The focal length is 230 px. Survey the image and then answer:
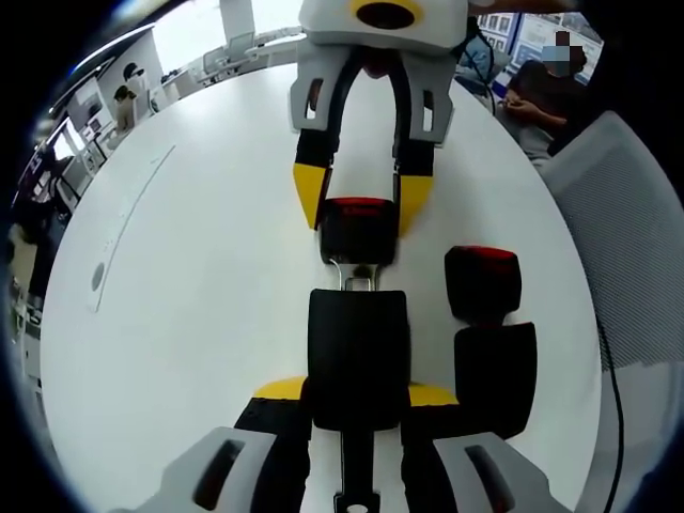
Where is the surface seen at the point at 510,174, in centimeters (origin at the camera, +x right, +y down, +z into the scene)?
(19.3, -12.3, 20.9)

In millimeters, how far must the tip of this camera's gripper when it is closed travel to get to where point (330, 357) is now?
24

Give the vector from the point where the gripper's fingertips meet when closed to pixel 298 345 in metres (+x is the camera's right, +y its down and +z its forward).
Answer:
(-0.038, -0.013, 0.022)

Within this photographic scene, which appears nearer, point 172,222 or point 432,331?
point 432,331

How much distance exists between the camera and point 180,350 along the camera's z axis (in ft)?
0.431

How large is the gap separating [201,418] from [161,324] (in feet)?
0.280

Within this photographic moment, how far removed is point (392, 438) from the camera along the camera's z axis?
0.114 m

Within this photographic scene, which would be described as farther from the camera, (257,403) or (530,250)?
(530,250)

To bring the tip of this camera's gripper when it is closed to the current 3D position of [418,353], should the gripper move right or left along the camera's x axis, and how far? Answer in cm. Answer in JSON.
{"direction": "right", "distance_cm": 3.8}

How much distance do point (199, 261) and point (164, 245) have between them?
6.3 cm

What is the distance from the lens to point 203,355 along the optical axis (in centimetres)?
13.2

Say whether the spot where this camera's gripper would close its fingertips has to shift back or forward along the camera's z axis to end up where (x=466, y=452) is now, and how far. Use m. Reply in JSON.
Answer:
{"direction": "back", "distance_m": 0.067}

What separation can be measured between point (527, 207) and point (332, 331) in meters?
0.241

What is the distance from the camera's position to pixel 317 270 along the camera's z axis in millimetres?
158

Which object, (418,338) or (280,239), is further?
(280,239)

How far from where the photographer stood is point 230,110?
0.280m

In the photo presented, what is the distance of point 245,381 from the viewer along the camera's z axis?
0.415ft

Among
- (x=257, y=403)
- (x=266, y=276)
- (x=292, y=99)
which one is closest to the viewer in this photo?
(x=257, y=403)

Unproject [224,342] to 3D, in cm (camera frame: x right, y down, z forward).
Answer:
(-9.0, 4.8, 13.6)

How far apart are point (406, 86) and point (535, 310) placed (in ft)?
0.642

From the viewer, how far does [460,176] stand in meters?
0.199

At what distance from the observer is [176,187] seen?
7.92 inches

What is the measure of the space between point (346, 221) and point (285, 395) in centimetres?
11.0

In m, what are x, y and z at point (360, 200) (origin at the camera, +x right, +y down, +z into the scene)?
(0.005, -0.051, 0.150)

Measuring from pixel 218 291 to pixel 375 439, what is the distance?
0.499 ft

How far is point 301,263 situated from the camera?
0.160 m

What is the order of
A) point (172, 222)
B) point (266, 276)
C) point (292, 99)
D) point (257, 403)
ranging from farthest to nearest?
1. point (172, 222)
2. point (266, 276)
3. point (292, 99)
4. point (257, 403)
